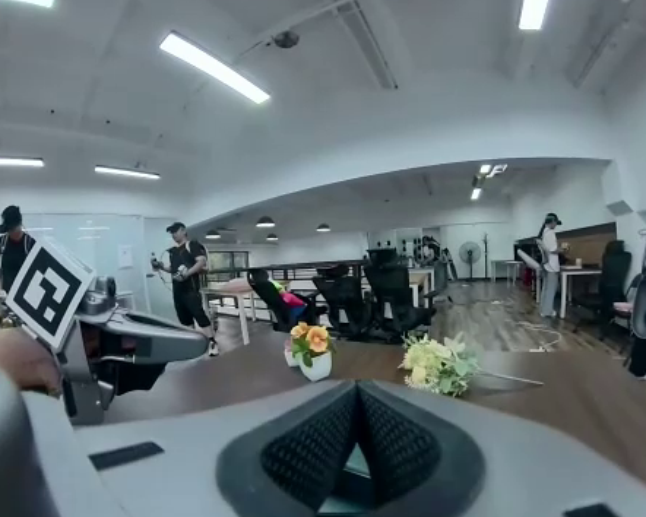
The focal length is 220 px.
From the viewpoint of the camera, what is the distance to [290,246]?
215.12 inches

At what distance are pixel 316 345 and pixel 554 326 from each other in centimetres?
325.1

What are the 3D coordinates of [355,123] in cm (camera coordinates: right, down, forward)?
(39.5, -186.5, 277.6)

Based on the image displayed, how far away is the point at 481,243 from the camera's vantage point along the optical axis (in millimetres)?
4190

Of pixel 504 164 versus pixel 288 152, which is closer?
pixel 504 164

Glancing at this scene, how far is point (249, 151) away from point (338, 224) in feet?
7.490

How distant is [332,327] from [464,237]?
396.8 centimetres

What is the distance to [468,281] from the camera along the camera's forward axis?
436.8 cm

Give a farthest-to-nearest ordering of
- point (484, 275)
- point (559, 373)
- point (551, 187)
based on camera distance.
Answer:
point (484, 275)
point (551, 187)
point (559, 373)

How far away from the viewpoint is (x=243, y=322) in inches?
113.25

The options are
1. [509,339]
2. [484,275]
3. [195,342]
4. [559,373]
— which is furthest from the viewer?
[484,275]

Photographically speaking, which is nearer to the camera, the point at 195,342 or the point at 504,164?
the point at 195,342

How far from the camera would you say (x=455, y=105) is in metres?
2.063

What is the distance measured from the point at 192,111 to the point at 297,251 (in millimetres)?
3562

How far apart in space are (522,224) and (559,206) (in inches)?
43.61

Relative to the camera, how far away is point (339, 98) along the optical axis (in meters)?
2.838

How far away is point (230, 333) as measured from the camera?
3.428m

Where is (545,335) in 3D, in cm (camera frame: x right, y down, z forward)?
(254.0, 86.9, 166.4)

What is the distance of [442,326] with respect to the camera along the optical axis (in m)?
2.616

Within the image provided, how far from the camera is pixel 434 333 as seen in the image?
7.923 ft

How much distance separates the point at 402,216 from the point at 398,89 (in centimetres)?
262.0

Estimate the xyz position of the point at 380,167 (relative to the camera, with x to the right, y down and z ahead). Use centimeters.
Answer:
(69.9, -116.7, 262.5)
